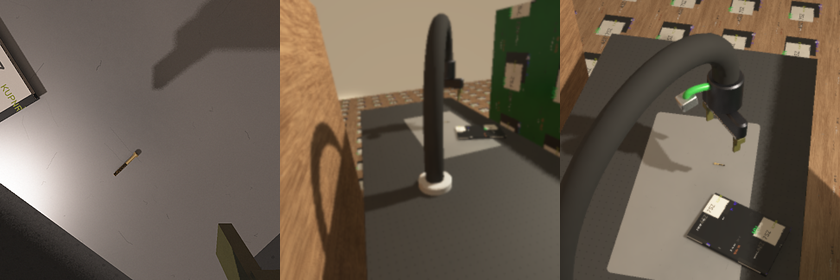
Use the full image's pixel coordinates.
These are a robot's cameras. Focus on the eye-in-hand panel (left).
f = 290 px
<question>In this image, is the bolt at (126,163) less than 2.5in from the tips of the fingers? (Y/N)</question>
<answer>N</answer>
